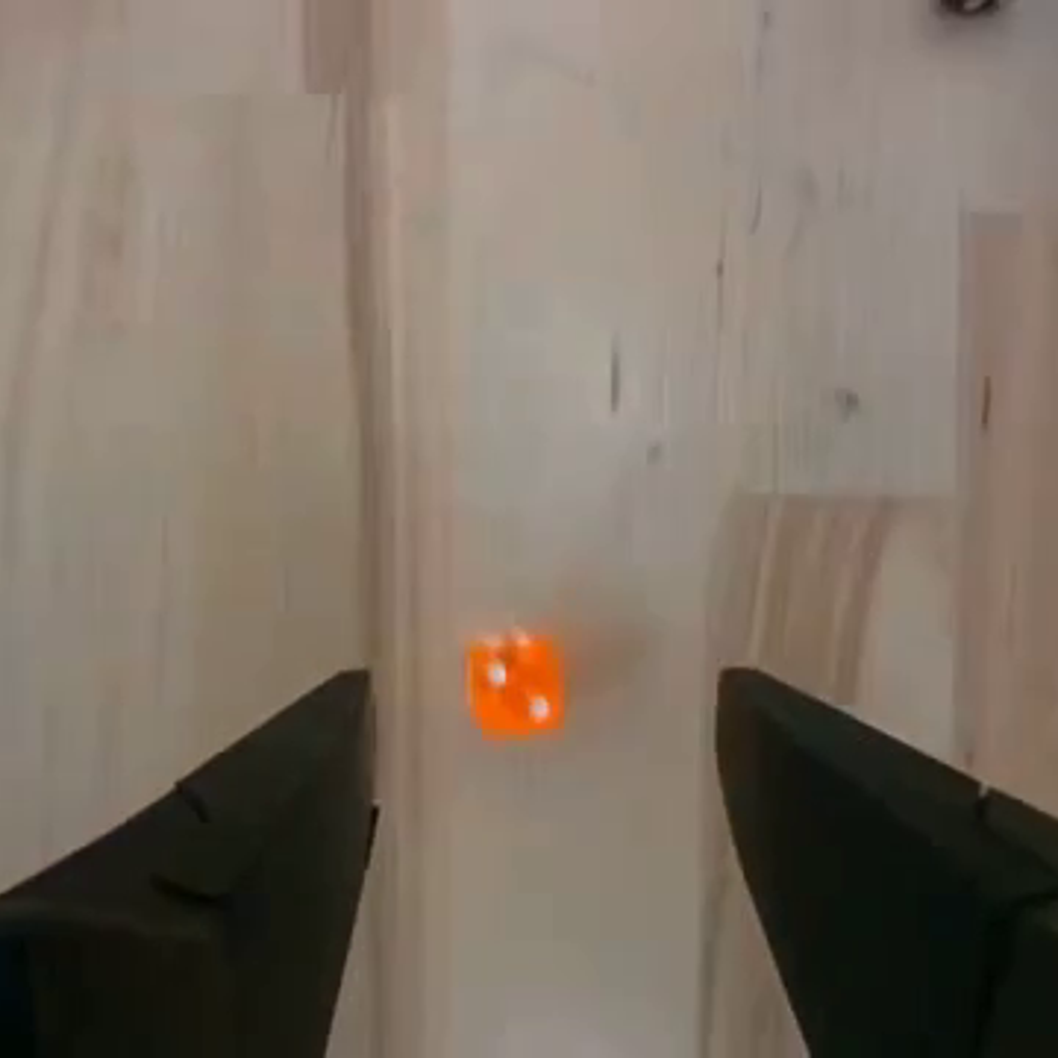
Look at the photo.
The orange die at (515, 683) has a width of 15 mm.
